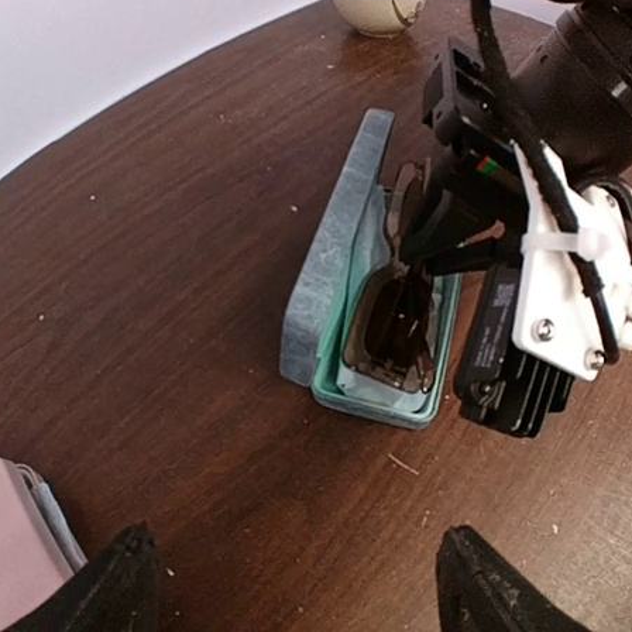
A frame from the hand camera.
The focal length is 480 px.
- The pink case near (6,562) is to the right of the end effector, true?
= no
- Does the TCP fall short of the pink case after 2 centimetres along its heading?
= yes
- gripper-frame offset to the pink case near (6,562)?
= left 14.1 centimetres, then down 10.0 centimetres, then forward 4.8 centimetres
